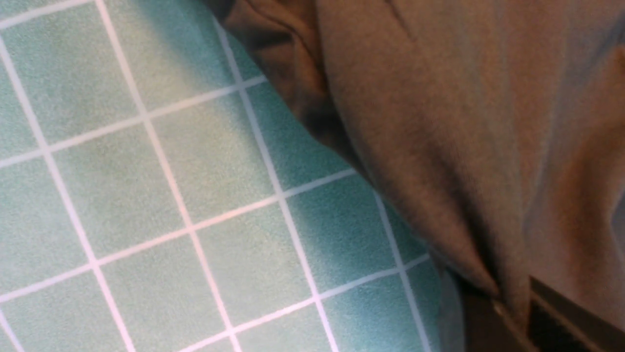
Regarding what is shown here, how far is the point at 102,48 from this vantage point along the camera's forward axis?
17.6 centimetres

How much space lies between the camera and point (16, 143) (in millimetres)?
176

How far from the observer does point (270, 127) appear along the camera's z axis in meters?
0.191

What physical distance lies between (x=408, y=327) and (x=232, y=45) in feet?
0.499

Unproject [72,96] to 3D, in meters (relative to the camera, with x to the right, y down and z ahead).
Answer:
(-0.099, -0.035, 0.176)

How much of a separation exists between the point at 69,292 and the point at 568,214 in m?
0.220

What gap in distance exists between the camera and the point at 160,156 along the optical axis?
7.26 inches

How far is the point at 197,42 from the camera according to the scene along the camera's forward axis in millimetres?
182

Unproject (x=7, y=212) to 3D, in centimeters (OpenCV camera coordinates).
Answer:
(-12.6, 1.2, 17.8)

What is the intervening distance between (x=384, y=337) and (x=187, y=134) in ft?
0.428

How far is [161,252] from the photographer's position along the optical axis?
19.0cm

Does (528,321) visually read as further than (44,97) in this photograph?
No

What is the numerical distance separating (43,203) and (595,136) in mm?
239

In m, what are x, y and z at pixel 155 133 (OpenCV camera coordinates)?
(-0.068, -0.021, 0.183)

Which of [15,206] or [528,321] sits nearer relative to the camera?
[528,321]

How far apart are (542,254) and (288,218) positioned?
0.115 m

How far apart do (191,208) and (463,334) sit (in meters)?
0.136

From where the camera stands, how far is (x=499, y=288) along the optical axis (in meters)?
0.095

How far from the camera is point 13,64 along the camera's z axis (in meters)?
0.172

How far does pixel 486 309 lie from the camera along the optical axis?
0.293 feet
